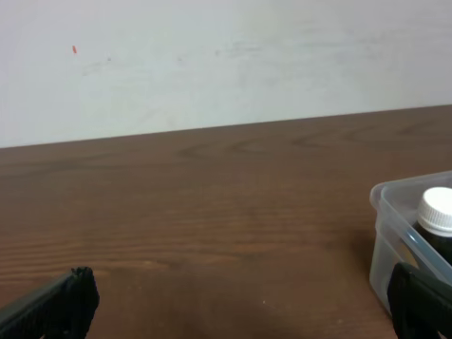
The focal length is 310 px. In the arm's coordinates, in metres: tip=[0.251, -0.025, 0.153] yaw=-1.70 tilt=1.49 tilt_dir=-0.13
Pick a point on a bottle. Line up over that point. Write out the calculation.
Bottle: pixel (444, 214)
Spot straight below the gripper: below the picture
Offset right in the picture ≈ 0.136 m
Offset up in the picture ≈ 0.092 m
Picture right, in the arm's axes = (cos(yaw), sin(yaw)) = (cos(-1.70), sin(-1.70)) = (-0.129, -0.992)
Picture up, in the arm's axes = (-sin(yaw), cos(yaw)) = (0.992, -0.129)
Move = offset right * picture right + offset up * picture up = 0.136 * (-0.129, -0.992) + 0.092 * (0.992, -0.129) = (0.074, -0.147) m
Target = tip + move = (0.251, -0.025) + (0.074, -0.147) = (0.325, -0.172) m
Distance to move = sqrt(0.074^2 + (-0.147)^2) = 0.165 m
Lined up already (within 0.02 m)? 0.165 >= 0.02, so no
